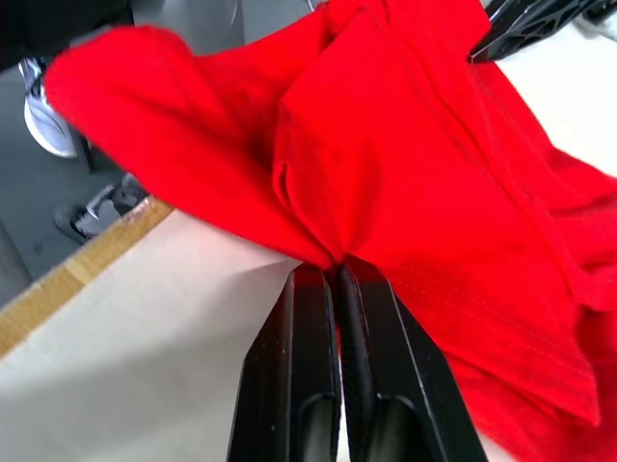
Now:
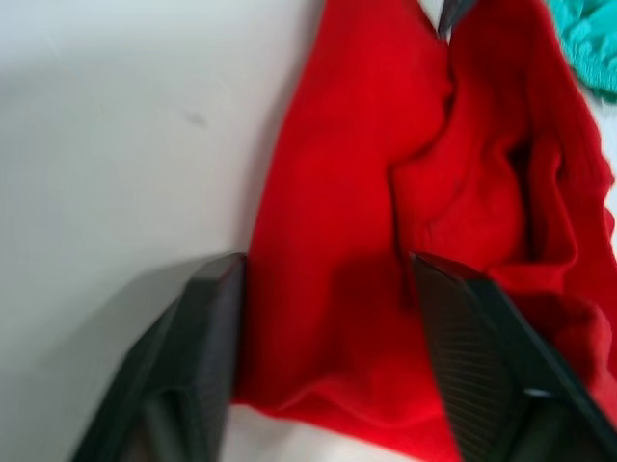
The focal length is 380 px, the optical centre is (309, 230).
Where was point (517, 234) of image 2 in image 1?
out of view
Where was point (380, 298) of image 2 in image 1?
out of view
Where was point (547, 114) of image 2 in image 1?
out of view
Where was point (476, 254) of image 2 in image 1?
out of view
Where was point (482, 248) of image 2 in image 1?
out of view
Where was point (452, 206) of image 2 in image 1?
out of view
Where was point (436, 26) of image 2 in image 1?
out of view
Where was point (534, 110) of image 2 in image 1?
out of view
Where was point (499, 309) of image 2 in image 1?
on the gripper
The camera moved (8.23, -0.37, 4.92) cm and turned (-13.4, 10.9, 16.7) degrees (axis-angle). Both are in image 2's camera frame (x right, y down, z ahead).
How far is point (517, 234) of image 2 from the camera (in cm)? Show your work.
Match in image 1: out of view, so can't triangulate
Depth ≈ 14.9 cm
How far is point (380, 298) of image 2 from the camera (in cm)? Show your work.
Match in image 1: out of view, so can't triangulate
Depth ≈ 10.5 cm
